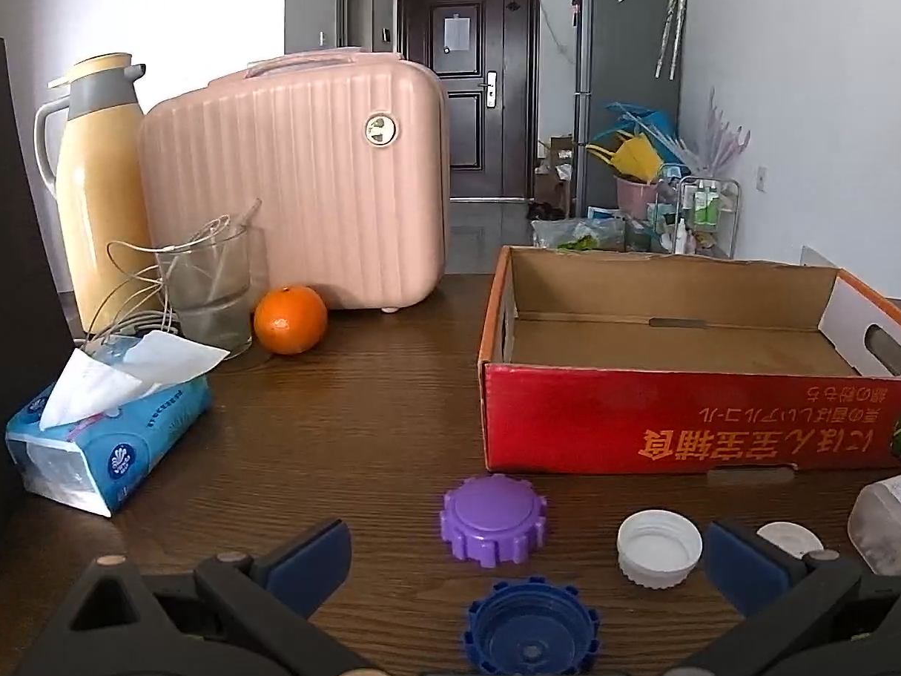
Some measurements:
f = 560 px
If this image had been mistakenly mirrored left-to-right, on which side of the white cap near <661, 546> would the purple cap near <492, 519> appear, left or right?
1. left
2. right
2. right

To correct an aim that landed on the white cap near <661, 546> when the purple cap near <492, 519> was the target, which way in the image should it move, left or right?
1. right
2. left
2. left

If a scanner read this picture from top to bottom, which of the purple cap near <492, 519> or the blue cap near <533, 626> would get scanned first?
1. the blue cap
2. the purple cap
2. the purple cap

